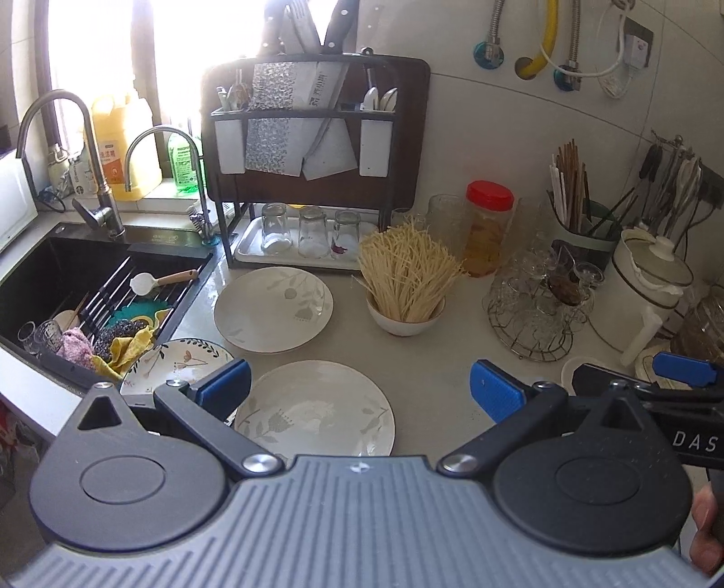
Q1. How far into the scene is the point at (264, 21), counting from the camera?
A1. 13 in.

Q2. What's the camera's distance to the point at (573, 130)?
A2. 21 in.

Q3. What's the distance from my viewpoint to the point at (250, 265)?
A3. 24 in.

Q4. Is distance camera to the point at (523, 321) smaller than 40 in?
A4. Yep.

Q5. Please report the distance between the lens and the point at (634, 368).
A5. 18 in.

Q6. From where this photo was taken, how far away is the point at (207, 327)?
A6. 20 in.

